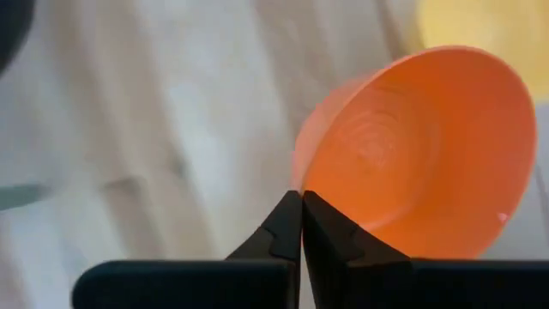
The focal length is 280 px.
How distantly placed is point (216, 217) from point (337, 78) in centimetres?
14.7

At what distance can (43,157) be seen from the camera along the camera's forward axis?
0.229 meters

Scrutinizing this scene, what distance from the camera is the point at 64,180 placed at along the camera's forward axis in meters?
0.230

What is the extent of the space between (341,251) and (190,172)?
0.184 m

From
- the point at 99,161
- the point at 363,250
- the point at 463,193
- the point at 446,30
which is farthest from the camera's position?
the point at 99,161

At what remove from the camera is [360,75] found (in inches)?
8.33

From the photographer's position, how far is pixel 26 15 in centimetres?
21.8

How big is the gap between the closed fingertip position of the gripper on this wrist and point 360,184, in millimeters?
57

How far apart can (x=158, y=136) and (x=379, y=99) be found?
170 mm

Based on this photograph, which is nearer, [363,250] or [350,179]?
[363,250]

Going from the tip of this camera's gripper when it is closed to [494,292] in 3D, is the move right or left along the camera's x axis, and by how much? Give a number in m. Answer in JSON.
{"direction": "right", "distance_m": 0.019}

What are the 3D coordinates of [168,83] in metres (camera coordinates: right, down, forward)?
(-0.085, -0.058, 0.219)

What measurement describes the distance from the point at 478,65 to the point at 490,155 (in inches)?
2.02

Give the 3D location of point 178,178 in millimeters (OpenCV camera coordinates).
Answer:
(-79, 18, 226)

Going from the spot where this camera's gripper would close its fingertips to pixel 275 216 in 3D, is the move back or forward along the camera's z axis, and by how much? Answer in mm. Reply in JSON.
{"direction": "back", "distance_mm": 28}

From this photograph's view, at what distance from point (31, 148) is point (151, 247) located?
0.423ft

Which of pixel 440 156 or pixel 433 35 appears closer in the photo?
pixel 440 156

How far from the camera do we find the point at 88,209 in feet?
0.759

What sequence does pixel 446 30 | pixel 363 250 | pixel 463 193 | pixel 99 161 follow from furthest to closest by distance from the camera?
1. pixel 99 161
2. pixel 446 30
3. pixel 463 193
4. pixel 363 250

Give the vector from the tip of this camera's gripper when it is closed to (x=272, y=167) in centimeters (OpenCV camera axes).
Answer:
(-1.3, -1.1, 11.2)

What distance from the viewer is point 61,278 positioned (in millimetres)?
238

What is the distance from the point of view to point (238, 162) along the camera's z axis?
8.77 inches

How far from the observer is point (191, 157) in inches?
8.81

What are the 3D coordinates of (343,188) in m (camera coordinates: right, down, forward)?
(0.036, 0.017, 0.150)

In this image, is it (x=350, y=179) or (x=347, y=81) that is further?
(x=347, y=81)

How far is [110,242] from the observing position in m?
0.233

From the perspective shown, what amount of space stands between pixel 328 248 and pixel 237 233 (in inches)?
6.67
